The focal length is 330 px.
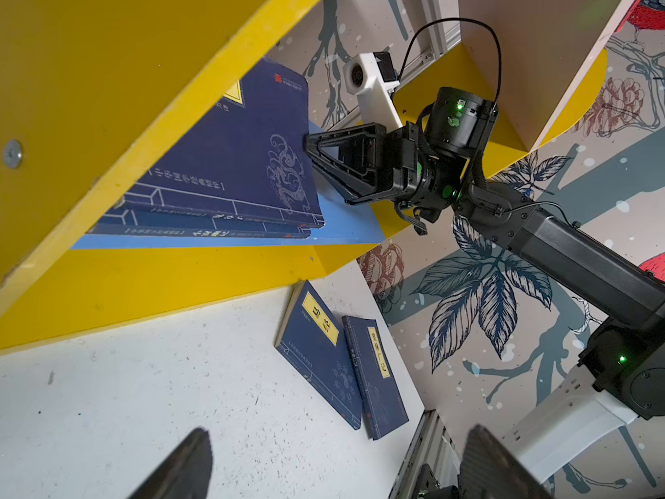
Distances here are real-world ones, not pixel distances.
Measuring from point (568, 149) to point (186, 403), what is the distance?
2.675 feet

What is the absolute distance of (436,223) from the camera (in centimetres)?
81.7

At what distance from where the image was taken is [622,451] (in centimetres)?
66.4

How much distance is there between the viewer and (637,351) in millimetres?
350

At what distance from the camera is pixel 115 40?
0.107 meters

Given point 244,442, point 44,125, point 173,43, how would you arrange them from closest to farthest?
point 173,43, point 44,125, point 244,442

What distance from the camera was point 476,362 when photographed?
2.537ft

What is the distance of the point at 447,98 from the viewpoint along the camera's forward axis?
361 millimetres

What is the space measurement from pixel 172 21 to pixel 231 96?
152mm

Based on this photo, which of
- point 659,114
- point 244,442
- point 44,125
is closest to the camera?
point 44,125

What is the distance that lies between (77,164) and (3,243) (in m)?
0.056

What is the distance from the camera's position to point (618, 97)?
657 mm

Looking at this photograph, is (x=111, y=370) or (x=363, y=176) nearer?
(x=111, y=370)

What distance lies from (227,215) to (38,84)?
0.310 ft

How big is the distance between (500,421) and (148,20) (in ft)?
2.953

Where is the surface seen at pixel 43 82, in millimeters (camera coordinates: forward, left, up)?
(123, 106, 57)

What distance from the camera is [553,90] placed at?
1.044ft

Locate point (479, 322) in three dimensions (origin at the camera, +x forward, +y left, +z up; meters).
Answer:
(0.770, -0.348, -0.160)

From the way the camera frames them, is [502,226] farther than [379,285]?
No

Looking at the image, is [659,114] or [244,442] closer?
[244,442]

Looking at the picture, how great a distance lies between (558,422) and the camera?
398mm

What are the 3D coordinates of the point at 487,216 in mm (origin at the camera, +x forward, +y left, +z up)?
(353, -167, 33)

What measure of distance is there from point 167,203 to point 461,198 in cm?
30.4
